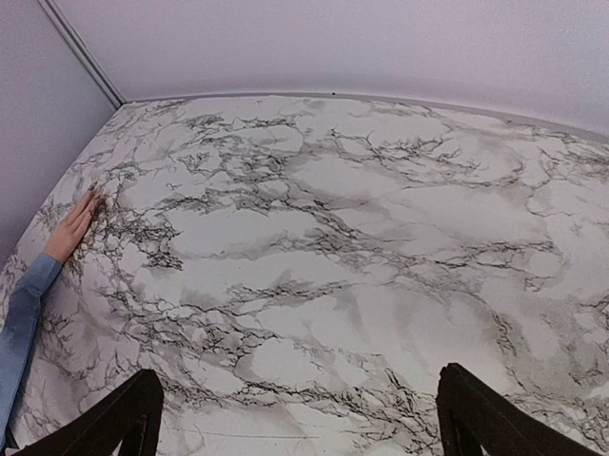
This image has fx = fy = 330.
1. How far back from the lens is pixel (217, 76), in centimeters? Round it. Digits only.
58
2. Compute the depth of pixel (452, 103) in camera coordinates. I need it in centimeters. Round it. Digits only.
39
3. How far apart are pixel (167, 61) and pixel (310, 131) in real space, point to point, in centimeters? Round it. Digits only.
39
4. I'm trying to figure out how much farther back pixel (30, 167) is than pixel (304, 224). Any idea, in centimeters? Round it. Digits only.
27
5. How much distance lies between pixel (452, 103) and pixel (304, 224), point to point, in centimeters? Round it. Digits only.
27
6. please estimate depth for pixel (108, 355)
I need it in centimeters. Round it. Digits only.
33
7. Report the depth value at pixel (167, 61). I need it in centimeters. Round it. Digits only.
60
